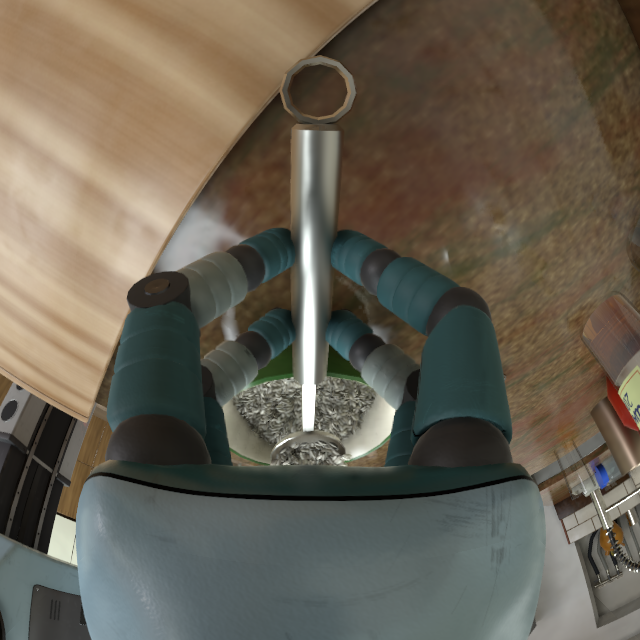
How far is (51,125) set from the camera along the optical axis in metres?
0.10

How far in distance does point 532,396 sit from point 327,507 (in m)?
0.43

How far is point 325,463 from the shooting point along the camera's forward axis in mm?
210

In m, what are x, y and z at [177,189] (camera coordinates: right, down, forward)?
(-0.072, -0.066, 0.139)

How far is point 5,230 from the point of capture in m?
0.13

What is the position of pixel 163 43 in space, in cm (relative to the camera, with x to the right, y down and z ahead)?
(-7.0, -12.4, 8.9)

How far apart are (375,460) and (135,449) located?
41.9 cm

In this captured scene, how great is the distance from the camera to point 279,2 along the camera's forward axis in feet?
0.28

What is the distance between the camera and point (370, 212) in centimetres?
17.7

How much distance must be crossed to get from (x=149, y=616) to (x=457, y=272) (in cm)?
23.3

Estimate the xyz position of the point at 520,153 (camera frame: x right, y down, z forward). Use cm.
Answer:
(12.7, -10.5, 15.1)

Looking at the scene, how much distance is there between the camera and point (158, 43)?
0.09m

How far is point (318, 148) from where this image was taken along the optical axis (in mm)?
83

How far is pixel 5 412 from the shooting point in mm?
403

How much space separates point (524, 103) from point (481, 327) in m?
0.17

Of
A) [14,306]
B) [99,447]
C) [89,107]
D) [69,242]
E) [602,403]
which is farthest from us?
[99,447]

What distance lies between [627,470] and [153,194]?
0.73 metres

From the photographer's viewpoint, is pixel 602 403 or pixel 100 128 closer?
pixel 100 128

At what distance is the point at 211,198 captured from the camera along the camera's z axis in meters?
0.16

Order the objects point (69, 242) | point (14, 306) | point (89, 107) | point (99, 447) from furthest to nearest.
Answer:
point (99, 447), point (14, 306), point (69, 242), point (89, 107)

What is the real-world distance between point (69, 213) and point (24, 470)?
2.021ft

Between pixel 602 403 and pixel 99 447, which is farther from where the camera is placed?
pixel 99 447

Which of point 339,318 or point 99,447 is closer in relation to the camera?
point 339,318
